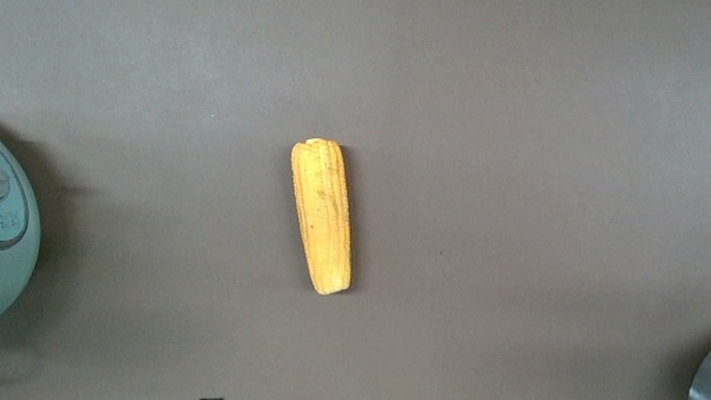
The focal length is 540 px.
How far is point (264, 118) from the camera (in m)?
0.56
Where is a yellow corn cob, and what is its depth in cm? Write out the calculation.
Position in the image: (317, 159)
Opposite edges: (315, 138), (332, 292)
Span in the image = √((332 - 315)² + (292 - 138)²) = 155 px
True span ≈ 15.4 cm
Distance = focal length · true span / span in the image = 540 · 15.4 / 155 = 53.7 cm
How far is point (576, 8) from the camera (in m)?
0.55
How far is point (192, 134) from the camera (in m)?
0.56
